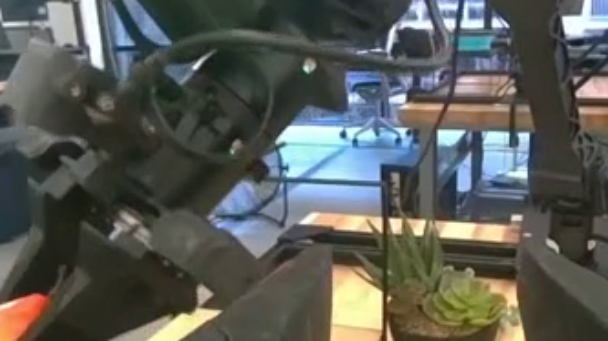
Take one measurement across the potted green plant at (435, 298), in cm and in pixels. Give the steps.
Real size ≈ 8.9 cm
Opposite edges: (393, 338), (464, 271)
Apparent size = √((464 - 393)² + (338 - 271)²) = 98 px
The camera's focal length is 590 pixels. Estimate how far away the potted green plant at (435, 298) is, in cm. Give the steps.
Distance from the camera = focal length × real size / apparent size = 590 × 8.9 / 98 = 53.6 cm
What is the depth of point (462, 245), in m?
0.778
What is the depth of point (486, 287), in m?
0.537
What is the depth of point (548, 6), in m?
0.533
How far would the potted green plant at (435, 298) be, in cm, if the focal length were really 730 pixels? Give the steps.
Distance from the camera = focal length × real size / apparent size = 730 × 8.9 / 98 = 66.3 cm
